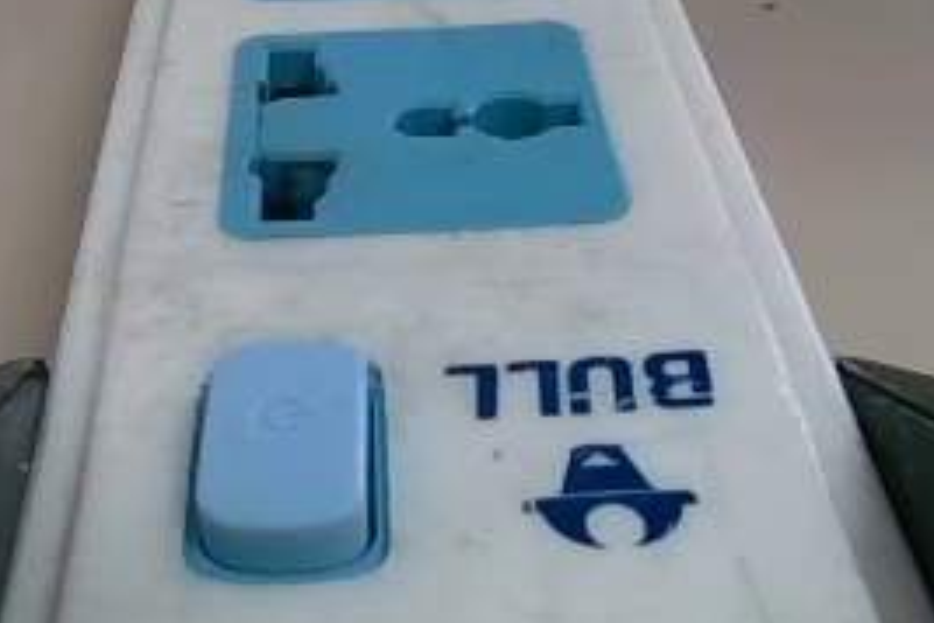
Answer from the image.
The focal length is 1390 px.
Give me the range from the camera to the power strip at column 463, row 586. The camera is 81 mm from the power strip at column 463, row 586.
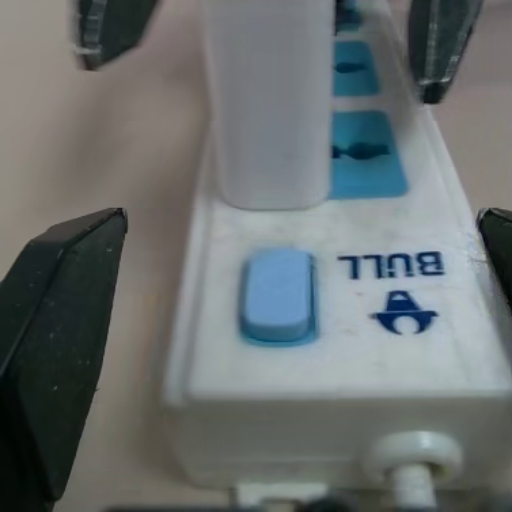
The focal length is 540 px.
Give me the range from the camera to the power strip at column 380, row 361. The camera is 85 mm from the power strip at column 380, row 361.
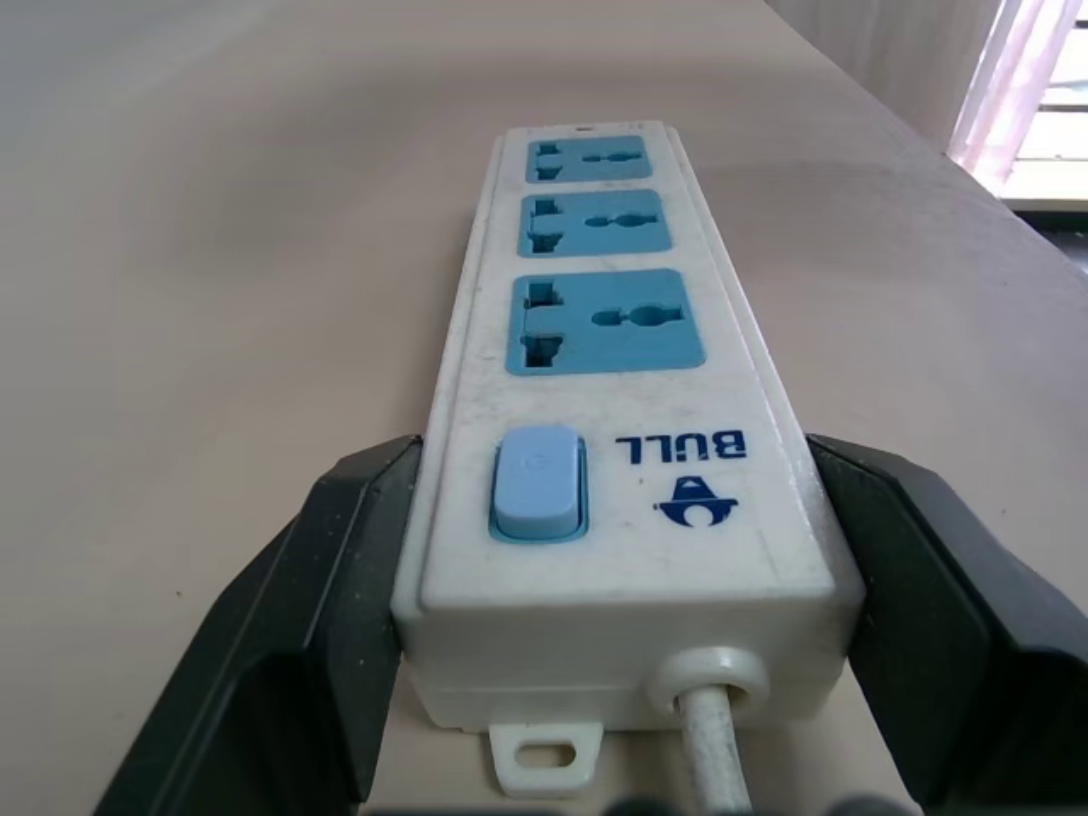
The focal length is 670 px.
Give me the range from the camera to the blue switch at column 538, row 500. The camera is 85 mm from the blue switch at column 538, row 500.
